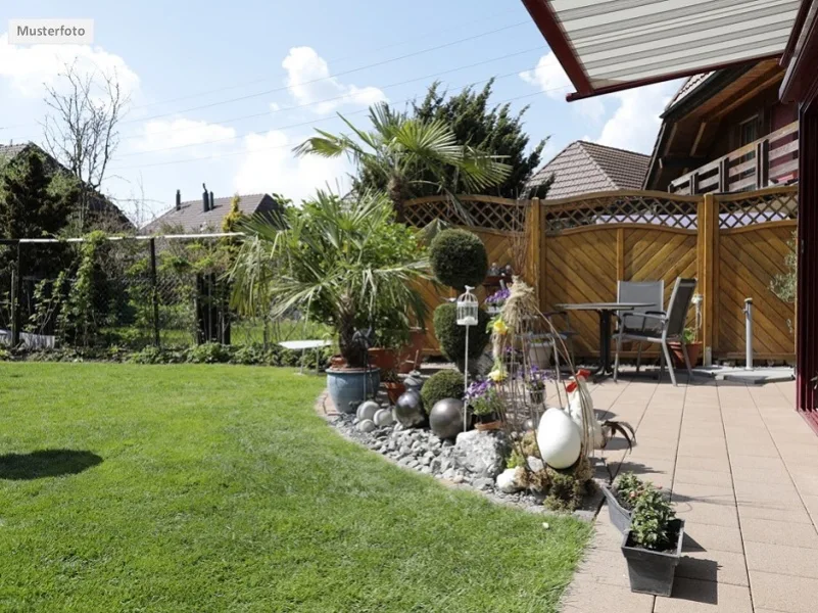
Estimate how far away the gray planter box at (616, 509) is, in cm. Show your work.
Opposite edges: (601, 488), (630, 522)
Actual span ~ 19.8 cm
Span in pixels = sqrt((630 - 601)**2 + (522 - 488)**2) = 45 px
Focal length ~ 670 px
Depth = focal length * actual span / span in pixels = 670 * 19.8 / 45 = 294.8 cm
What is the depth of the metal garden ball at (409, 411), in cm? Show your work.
Opposite edges: (410, 389), (410, 428)
Actual span ~ 28.6 cm
Span in pixels = 428 - 389 = 39 px
Depth = focal length * actual span / span in pixels = 670 * 28.6 / 39 = 491.3 cm
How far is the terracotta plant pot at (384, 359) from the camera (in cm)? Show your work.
Opposite edges: (368, 359), (397, 359)
Actual span ~ 28.5 cm
Span in pixels = 397 - 368 = 29 px
Depth = focal length * actual span / span in pixels = 670 * 28.5 / 29 = 658.4 cm
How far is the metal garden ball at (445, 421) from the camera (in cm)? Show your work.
Opposite edges: (445, 398), (445, 440)
Actual span ~ 27.8 cm
Span in pixels = 440 - 398 = 42 px
Depth = focal length * actual span / span in pixels = 670 * 27.8 / 42 = 443.5 cm
